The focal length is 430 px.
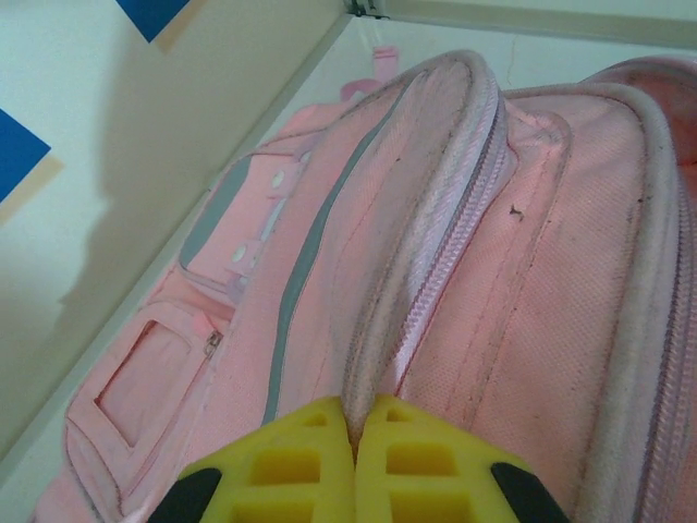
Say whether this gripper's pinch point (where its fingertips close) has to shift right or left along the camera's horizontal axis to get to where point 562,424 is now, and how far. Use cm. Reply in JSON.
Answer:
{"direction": "right", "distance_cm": 4.3}

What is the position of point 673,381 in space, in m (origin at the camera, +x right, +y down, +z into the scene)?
(0.068, 0.026, 0.089)

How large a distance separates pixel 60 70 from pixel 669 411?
0.409 m

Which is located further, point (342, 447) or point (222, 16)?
point (222, 16)

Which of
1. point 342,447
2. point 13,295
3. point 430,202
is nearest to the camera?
point 342,447

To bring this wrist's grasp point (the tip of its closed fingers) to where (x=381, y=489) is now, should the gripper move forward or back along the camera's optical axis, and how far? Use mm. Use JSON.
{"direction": "back", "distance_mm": 36}

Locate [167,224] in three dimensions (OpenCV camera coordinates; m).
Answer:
(-0.189, -0.037, 0.444)

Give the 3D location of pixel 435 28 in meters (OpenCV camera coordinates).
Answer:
(0.095, -0.256, 0.468)

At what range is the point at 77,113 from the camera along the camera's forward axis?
1.121 feet

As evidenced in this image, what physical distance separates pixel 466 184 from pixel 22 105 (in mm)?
355

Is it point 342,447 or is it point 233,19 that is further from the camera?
point 233,19

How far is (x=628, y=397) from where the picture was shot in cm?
8.4

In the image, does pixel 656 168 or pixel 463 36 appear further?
pixel 463 36

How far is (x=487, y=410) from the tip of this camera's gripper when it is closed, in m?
0.031

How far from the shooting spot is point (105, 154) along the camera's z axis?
0.370 m

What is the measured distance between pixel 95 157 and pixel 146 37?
0.112 metres

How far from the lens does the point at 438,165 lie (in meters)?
0.096

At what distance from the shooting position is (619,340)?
0.293 feet

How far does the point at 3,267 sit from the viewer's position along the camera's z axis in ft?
1.103

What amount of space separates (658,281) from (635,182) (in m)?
0.028

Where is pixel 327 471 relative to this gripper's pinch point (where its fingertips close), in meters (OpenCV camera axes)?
(-0.005, -0.004, -0.031)

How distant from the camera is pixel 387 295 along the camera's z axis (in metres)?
0.087

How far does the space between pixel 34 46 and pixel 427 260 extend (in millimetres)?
357

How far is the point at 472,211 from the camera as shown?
0.320 ft

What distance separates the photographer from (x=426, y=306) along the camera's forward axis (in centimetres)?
9.2

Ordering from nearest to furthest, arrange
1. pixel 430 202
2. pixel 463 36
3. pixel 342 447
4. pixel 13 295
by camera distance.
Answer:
pixel 342 447 < pixel 430 202 < pixel 13 295 < pixel 463 36
